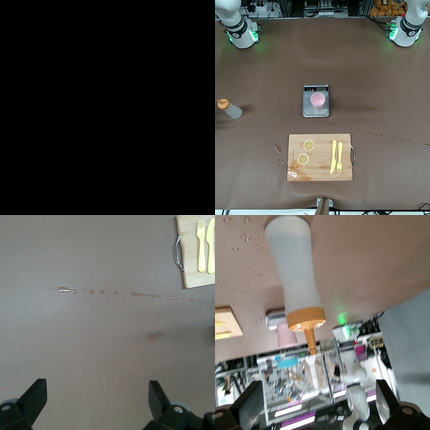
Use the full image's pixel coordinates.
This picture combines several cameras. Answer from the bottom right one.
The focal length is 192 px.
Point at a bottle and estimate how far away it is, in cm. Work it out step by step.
Pixel: (295, 277)
Edge pixels: (284, 215), (312, 355)
Apparent size = √((312 − 284)² + (355 − 215)²) = 143 px
Physical size ≈ 20.8 cm
Distance = focal length × physical size / apparent size = 192 × 20.8 / 143 = 27.9 cm
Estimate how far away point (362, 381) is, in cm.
124.4
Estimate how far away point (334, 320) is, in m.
1.133
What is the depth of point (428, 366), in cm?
170.8
